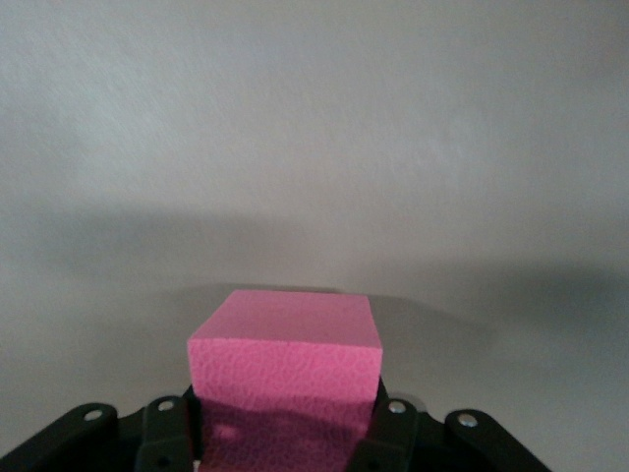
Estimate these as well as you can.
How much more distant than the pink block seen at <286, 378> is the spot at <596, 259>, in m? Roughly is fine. 0.08
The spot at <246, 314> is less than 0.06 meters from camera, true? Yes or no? No.
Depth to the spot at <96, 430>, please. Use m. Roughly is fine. 0.10
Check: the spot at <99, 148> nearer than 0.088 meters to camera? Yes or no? No.
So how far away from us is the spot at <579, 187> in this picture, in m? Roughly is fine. 0.19
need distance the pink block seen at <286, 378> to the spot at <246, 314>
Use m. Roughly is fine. 0.03
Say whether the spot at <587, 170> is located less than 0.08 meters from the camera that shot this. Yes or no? No.
